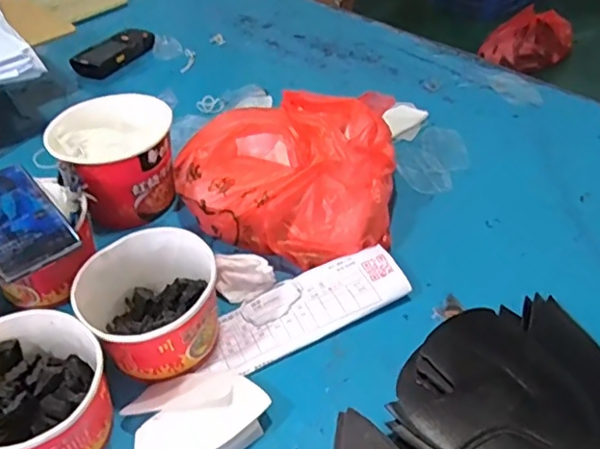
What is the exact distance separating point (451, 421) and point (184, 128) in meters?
0.535

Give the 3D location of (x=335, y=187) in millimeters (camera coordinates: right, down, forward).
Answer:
(35, -37, 572)

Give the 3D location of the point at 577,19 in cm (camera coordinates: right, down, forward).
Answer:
(119.4, -88.1, 250.6)

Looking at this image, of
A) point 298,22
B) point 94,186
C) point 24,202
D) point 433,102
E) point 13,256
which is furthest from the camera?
point 298,22

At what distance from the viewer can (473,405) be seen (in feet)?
1.483

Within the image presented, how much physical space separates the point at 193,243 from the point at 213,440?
171 mm

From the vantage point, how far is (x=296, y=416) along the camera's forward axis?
0.473 meters

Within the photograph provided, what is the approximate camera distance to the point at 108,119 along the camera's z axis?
65.3cm

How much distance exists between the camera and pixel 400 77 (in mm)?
880

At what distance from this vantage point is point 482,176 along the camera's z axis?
26.92 inches

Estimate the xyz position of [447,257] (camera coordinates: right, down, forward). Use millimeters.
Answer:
(149, 34, 588)

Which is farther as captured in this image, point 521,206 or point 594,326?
point 521,206

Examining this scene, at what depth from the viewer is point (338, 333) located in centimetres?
52.4

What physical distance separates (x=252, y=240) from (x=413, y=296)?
0.172 metres

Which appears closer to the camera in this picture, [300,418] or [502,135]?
[300,418]

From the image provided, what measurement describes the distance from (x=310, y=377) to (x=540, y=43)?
214.6cm

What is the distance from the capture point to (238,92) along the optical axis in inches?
33.50

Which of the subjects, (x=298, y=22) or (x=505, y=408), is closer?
(x=505, y=408)

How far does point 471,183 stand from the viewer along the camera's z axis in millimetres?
678

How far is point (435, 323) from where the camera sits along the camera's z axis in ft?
1.747

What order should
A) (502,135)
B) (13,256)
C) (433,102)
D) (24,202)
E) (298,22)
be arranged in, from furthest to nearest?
(298,22), (433,102), (502,135), (24,202), (13,256)

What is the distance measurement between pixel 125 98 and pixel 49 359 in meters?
0.314
